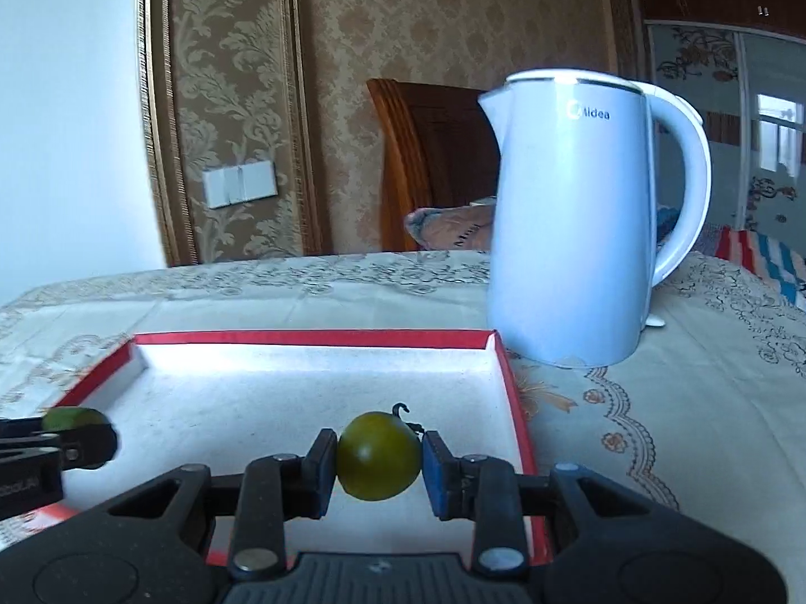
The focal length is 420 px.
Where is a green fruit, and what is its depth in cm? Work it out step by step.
Pixel: (380, 452)
Endpoints: (367, 413), (388, 498)
Size in the image = sqrt((388 - 367)**2 + (498 - 413)**2) = 88 px
Physical size ~ 3.0 cm
Distance from the camera = focal length * physical size / size in the image = 420 * 3.0 / 88 = 14.3 cm
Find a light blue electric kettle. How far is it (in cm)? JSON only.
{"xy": [576, 264], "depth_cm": 28.8}
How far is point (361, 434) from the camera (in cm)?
13.4
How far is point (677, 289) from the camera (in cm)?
42.9
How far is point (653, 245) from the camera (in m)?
0.292
